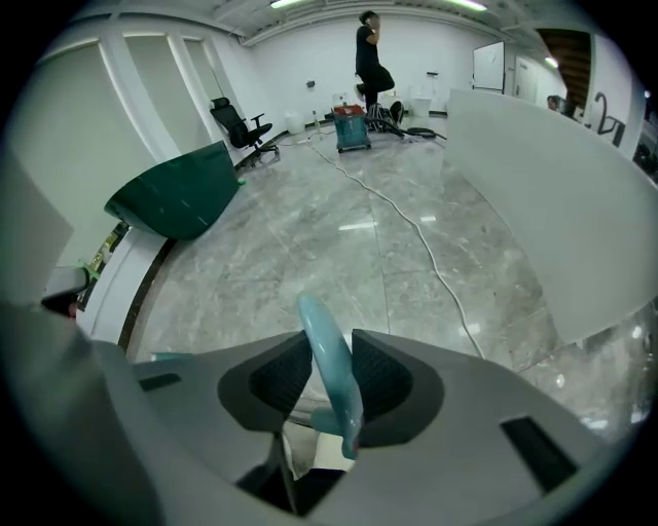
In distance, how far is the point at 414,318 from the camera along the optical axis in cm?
43.5

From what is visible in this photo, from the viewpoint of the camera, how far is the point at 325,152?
156.0cm

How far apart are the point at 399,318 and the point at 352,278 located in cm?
21.4

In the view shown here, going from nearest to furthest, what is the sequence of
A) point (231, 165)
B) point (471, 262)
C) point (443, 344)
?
point (443, 344) < point (471, 262) < point (231, 165)

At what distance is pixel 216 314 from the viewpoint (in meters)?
0.595

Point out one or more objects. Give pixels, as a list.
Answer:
- teal dustpan handle [327,350]

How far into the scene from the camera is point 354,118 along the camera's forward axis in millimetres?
1149

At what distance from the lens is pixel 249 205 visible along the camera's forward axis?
1150 mm

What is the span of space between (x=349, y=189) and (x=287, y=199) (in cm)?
43.5

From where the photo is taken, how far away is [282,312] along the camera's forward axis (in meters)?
0.543

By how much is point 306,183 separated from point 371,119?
0.995 m

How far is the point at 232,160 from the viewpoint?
2064 millimetres

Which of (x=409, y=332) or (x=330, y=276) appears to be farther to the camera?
(x=330, y=276)

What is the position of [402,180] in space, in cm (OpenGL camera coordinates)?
(46.0, 50.4, -90.4)

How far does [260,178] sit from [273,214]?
91.3cm

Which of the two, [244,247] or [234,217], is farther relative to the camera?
[234,217]

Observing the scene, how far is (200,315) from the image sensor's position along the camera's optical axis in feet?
1.992

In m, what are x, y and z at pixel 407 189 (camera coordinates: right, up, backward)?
(0.450, 0.405, -0.830)
